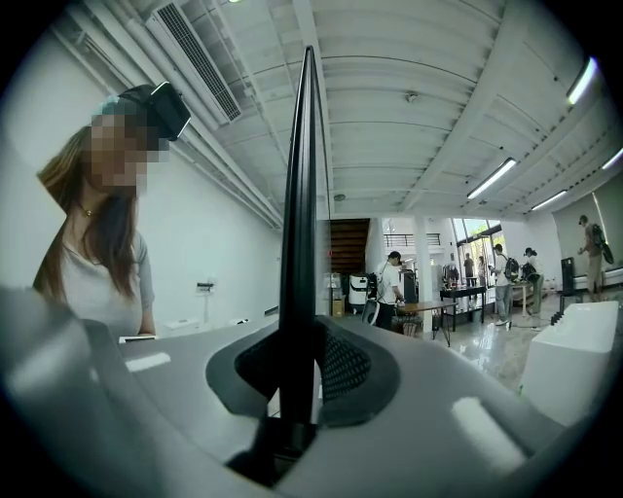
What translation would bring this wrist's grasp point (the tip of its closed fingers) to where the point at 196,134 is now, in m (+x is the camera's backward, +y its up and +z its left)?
(-0.969, 1.182, 1.179)

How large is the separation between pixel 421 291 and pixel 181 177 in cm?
431.0

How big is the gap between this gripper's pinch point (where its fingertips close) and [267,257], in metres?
3.385

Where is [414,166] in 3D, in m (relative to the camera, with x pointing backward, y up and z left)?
(-1.769, 1.139, -1.529)

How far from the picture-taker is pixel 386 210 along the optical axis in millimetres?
2903

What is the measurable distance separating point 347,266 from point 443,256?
2849mm

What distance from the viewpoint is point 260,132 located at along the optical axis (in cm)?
135.6

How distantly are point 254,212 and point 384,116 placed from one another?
8.869ft

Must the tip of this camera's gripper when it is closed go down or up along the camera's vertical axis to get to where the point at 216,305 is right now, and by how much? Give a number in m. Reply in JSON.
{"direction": "down", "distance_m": 0.815}

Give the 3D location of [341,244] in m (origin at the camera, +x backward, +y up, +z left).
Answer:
(-3.886, -0.027, -0.813)

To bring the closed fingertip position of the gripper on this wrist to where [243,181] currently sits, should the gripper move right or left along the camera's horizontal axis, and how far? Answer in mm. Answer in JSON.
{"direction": "left", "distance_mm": 877}

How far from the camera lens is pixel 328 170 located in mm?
1791

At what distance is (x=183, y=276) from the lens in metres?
1.330

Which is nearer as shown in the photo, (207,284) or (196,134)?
(196,134)

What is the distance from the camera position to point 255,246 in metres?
2.896

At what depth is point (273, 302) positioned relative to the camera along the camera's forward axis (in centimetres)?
343.0

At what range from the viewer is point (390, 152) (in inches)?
61.98

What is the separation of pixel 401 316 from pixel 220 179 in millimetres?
4043

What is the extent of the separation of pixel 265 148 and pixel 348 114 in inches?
40.90

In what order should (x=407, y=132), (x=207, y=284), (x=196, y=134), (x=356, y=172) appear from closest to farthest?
1. (x=196, y=134)
2. (x=407, y=132)
3. (x=207, y=284)
4. (x=356, y=172)

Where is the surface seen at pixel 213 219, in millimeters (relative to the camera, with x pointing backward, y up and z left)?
(-1841, 342, 1368)

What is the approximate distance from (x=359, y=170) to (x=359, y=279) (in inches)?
97.51

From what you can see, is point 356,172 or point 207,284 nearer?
point 207,284

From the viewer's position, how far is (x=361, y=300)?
3231 millimetres

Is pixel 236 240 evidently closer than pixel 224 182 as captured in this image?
No

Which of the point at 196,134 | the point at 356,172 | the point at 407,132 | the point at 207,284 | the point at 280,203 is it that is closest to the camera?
the point at 196,134

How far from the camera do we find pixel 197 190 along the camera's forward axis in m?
1.541
